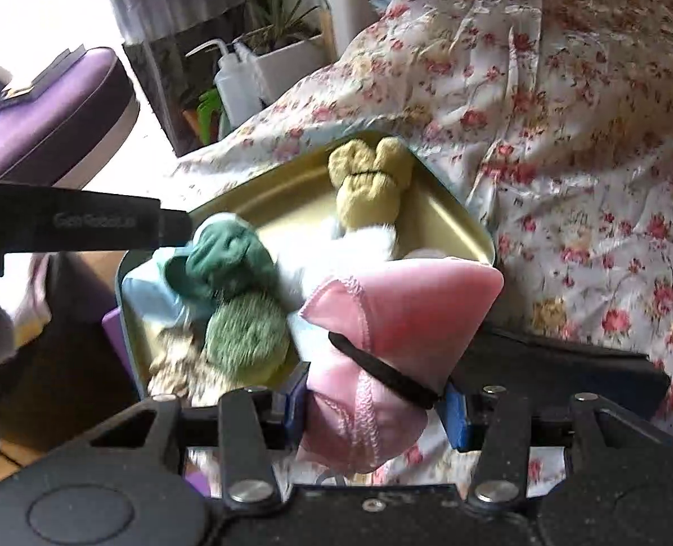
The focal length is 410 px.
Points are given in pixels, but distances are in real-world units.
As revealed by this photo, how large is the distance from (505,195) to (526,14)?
0.21m

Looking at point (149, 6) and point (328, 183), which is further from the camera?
point (149, 6)

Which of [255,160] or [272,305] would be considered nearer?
[272,305]

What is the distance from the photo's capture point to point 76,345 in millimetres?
538

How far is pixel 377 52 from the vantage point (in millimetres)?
400

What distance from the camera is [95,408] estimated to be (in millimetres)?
591

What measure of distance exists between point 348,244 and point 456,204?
0.10m

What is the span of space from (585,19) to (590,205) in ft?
0.81

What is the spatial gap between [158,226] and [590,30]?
0.48 metres

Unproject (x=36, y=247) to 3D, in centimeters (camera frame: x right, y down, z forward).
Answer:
(-11.0, -0.9, 12.4)

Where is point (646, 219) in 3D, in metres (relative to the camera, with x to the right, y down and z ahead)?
(0.288, -0.050, 0.313)

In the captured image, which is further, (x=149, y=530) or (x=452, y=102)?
(x=452, y=102)

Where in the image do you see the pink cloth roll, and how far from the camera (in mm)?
(382, 326), 110 mm

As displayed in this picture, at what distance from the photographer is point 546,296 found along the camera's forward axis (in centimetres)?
31.5

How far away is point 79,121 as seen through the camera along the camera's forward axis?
675 mm

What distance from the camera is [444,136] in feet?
1.32

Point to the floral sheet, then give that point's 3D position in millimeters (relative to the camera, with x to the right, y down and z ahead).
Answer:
(618,123), at (279, -151, 332)

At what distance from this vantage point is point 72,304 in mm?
551

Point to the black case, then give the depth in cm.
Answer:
(562,365), 24.1 cm

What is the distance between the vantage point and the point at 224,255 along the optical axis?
0.987ft
